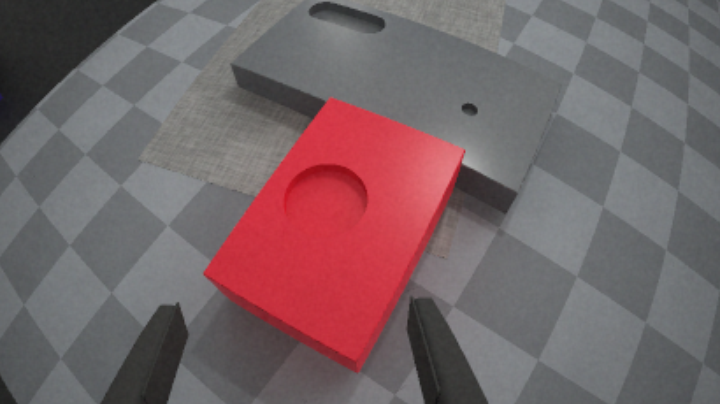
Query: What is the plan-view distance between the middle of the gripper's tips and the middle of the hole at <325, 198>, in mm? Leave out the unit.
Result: 62
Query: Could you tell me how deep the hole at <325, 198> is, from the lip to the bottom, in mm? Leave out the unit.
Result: 6
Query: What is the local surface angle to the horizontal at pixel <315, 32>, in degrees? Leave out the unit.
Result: 0
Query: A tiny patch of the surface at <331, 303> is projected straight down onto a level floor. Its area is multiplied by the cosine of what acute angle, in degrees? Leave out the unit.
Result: 0
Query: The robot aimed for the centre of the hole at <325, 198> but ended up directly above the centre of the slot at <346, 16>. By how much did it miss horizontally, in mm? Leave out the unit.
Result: 159
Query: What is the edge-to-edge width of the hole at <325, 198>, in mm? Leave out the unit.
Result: 37
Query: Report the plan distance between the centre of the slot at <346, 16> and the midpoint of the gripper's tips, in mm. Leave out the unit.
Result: 222
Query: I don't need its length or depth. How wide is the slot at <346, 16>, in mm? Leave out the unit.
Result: 23
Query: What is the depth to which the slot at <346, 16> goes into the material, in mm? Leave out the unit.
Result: 8
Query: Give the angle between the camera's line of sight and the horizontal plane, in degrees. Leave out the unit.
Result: 60
